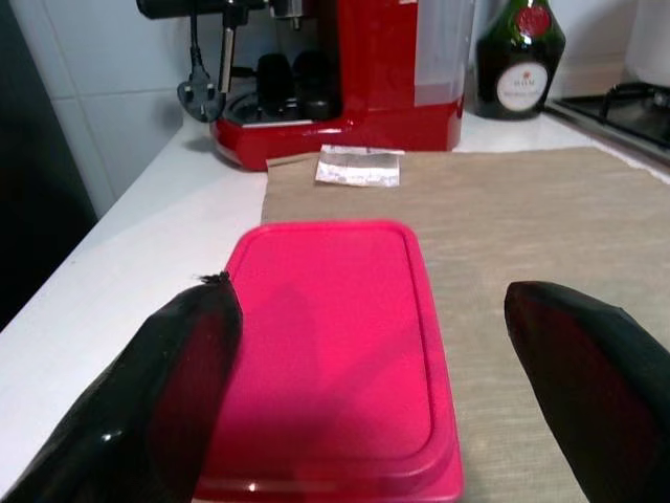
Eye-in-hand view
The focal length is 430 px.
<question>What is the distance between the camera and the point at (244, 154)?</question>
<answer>approximately 39.9 cm</answer>
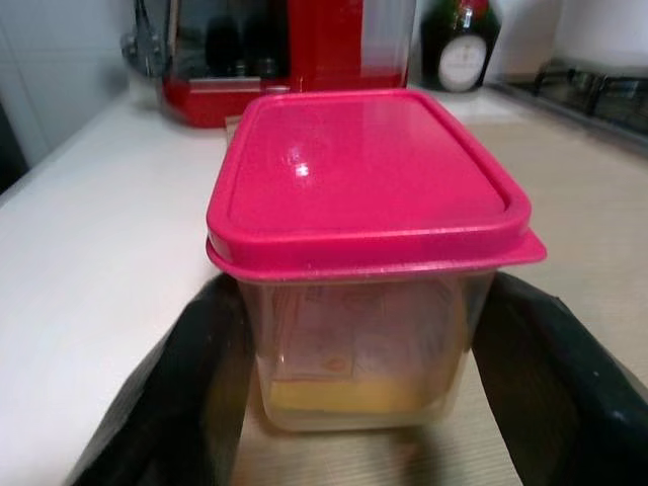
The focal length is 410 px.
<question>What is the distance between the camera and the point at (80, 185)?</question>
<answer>approximately 28.9 cm</answer>
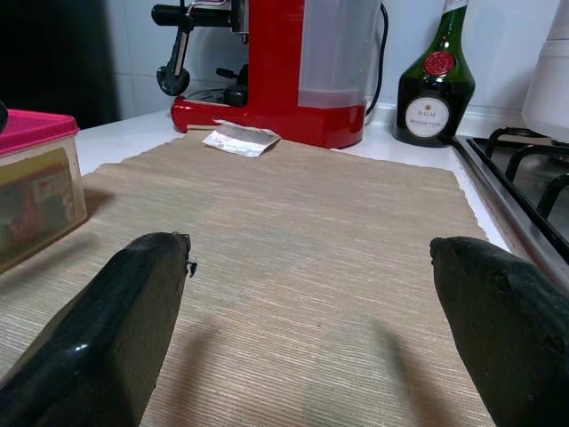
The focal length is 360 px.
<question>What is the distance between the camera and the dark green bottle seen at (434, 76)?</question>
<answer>approximately 47.3 cm</answer>
